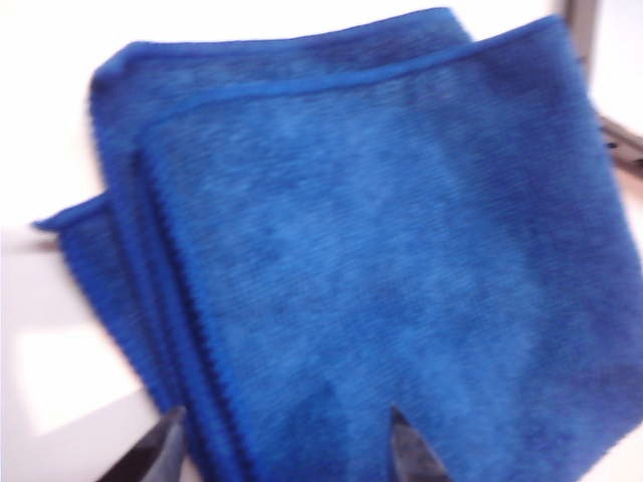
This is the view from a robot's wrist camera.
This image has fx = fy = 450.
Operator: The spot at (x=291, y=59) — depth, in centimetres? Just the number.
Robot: 14.1
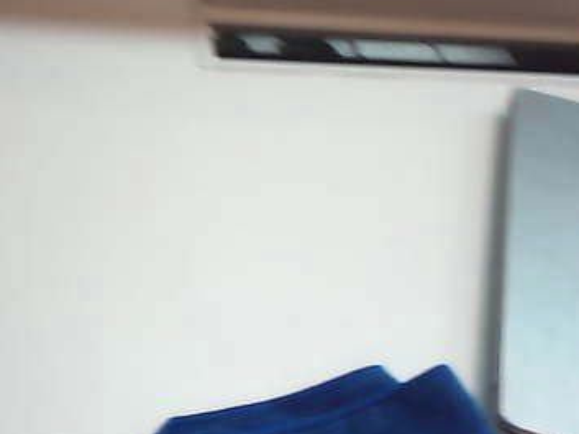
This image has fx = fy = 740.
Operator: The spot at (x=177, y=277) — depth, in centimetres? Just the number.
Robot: 40.8
